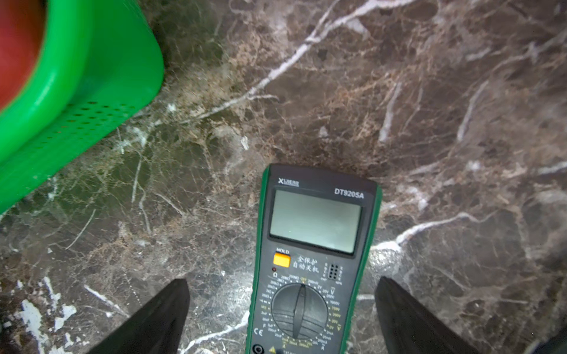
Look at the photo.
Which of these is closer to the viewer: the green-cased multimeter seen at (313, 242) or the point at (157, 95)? green-cased multimeter seen at (313, 242)
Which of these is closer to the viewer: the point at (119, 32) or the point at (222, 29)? point at (119, 32)
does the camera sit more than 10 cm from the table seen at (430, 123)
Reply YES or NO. YES
